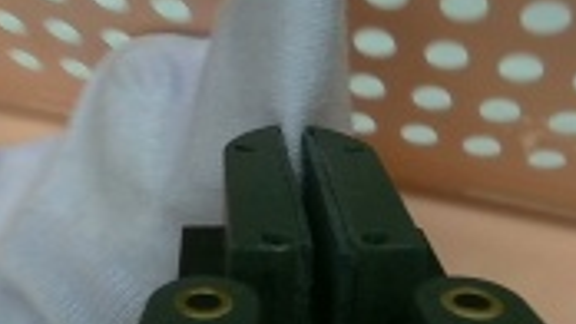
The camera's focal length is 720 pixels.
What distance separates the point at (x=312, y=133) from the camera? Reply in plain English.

From where the picture was taken, the point at (x=312, y=133) is about 11.1cm away.

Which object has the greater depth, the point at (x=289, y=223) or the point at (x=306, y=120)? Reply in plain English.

Of the two, the point at (x=289, y=223) and the point at (x=306, y=120), the farther is the point at (x=306, y=120).

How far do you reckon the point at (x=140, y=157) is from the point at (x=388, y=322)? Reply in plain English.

From the point at (x=140, y=157) to the point at (x=388, y=322) it is 9.1cm.

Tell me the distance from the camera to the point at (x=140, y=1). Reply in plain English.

The camera depth at the point at (x=140, y=1) is 15.6cm.

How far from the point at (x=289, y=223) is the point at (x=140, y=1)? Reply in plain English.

The 3D distance between the point at (x=140, y=1) and the point at (x=289, y=223) comes to 9.1cm.

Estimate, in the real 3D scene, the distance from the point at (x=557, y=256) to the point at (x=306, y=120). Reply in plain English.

The Euclidean distance from the point at (x=557, y=256) to the point at (x=306, y=120) measures 10.0cm.

